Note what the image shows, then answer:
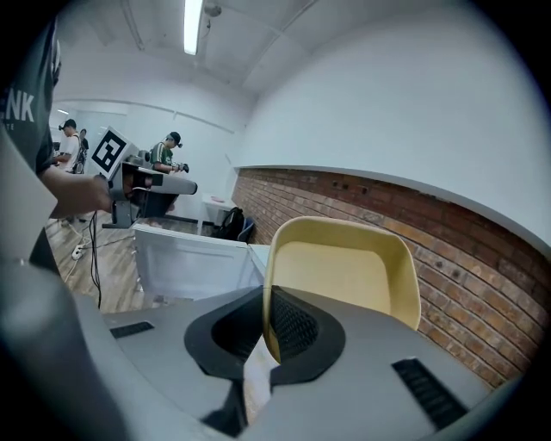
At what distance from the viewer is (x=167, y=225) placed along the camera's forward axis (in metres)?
2.121

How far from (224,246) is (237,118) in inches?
114.31

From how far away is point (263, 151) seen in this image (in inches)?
54.39

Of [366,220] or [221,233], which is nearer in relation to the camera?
[366,220]

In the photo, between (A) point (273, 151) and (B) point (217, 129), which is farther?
(B) point (217, 129)

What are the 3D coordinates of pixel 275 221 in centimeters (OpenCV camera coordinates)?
(1.9, 1.4, 120.5)

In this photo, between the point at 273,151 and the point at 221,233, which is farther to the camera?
the point at 221,233

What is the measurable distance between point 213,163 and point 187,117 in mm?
1057

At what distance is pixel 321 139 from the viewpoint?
71.1 cm

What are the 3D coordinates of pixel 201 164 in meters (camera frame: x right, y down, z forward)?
(-1.435, -1.091, 2.262)

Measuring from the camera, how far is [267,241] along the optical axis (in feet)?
4.165

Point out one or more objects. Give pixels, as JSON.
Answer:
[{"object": "container", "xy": [344, 268]}]

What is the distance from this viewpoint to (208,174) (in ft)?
7.863

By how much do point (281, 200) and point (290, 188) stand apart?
5.52 inches

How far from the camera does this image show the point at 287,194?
1128 mm

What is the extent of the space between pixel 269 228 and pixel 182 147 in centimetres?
233.6

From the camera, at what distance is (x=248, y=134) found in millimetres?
2061

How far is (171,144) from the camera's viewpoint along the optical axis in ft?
4.984
